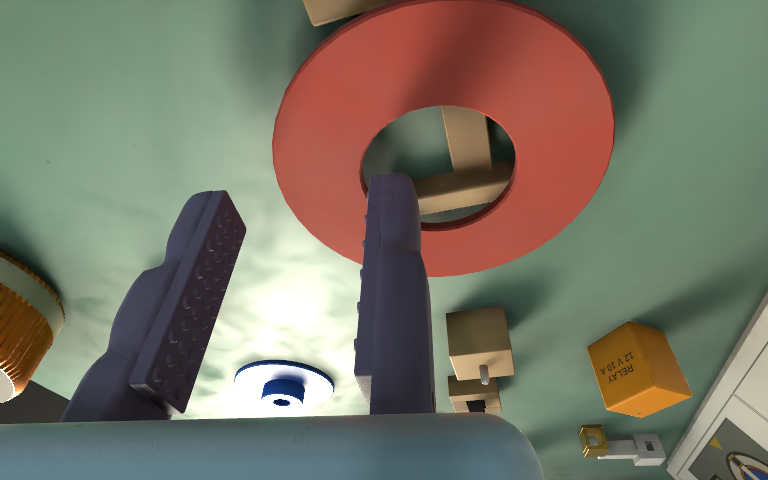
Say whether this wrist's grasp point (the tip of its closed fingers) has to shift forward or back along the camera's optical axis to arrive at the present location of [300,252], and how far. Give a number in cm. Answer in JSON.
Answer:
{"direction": "forward", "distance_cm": 5.3}

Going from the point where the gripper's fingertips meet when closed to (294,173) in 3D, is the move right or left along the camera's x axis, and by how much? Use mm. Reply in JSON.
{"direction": "left", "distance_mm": 22}

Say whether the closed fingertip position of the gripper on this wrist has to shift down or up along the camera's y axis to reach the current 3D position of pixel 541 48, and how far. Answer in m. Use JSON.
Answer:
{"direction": "up", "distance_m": 0.031}

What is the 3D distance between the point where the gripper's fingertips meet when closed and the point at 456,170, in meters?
0.032

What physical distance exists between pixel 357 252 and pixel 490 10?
3.31 inches

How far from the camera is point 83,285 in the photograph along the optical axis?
191mm

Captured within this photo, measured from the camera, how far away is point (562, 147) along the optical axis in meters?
0.116

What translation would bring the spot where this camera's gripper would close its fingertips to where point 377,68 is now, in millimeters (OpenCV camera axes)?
(2, -29, -17)

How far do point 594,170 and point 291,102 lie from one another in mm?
84

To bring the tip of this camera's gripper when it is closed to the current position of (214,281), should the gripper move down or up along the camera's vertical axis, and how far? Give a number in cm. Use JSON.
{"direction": "down", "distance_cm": 2.2}

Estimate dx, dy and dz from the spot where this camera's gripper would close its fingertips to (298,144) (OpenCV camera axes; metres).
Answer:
(-0.020, -0.014, -0.001)

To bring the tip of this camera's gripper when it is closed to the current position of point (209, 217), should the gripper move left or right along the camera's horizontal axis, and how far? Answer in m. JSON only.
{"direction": "left", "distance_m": 0.041}

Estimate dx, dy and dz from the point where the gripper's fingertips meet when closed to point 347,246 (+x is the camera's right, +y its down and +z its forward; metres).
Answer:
(-0.009, 0.013, 0.029)

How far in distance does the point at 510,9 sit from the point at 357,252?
86 mm

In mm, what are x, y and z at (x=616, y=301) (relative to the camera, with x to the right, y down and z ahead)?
(101, 27, 190)

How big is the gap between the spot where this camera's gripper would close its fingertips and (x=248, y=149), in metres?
0.046

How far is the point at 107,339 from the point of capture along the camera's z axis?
225 millimetres

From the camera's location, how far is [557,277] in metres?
0.179

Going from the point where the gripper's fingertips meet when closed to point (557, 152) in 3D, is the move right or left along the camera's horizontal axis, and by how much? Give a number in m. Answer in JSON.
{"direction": "right", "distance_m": 0.050}

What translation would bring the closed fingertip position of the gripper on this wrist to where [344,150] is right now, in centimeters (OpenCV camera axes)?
(-0.8, -1.3, 0.0)
